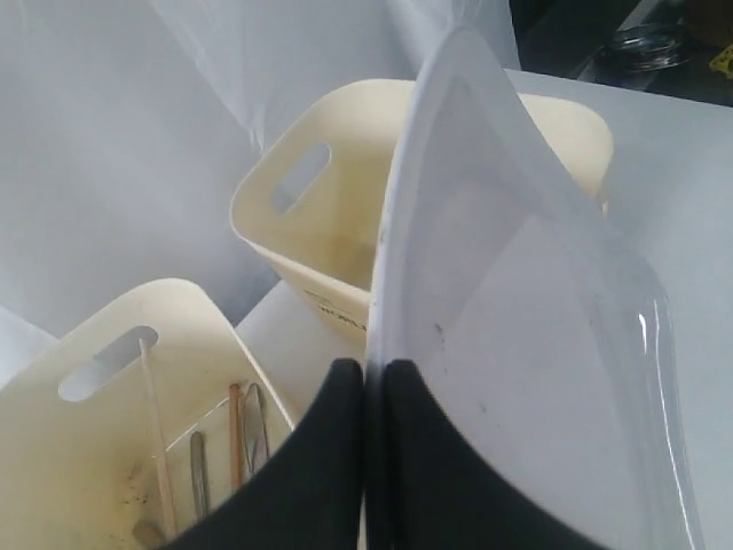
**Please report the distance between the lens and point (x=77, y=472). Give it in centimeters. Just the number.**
41.2

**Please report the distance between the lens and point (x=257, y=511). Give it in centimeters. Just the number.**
6.6

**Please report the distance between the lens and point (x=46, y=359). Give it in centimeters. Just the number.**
38.0

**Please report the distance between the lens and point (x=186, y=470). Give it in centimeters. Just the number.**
45.3

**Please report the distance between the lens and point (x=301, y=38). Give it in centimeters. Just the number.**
54.9

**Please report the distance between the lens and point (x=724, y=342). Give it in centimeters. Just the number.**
39.7

